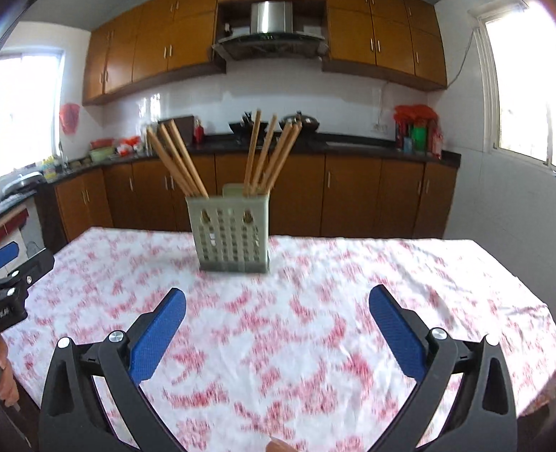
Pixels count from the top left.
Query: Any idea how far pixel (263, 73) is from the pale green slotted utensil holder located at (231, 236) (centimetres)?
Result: 190.3 centimetres.
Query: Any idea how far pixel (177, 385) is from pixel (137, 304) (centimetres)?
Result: 16.5 centimetres.
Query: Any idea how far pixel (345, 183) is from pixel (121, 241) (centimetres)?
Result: 136.3 centimetres.
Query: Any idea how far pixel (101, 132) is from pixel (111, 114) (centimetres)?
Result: 26.3 centimetres.
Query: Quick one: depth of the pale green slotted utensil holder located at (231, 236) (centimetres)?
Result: 35.5 centimetres.
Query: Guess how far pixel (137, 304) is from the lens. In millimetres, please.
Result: 286 millimetres.
